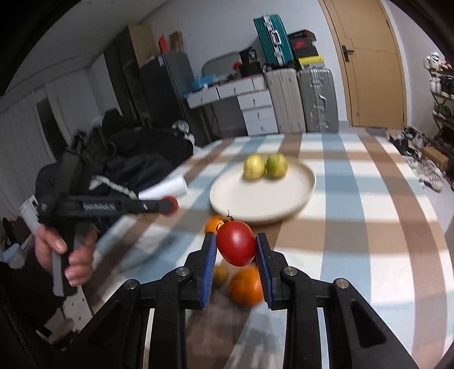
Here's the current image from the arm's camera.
What's the actual width across the yellow fruit at [254, 167], in cm? Round it.
Answer:
4 cm
Tell me how far into the scene the orange at [245, 287] sits, measured from the camera. Use cm. Round it.
Answer:
15 cm
Measure how far the smaller red tomato at [235, 240] and the yellow fruit at [254, 167] are from each other. Use cm. Round it.
Answer:
25 cm
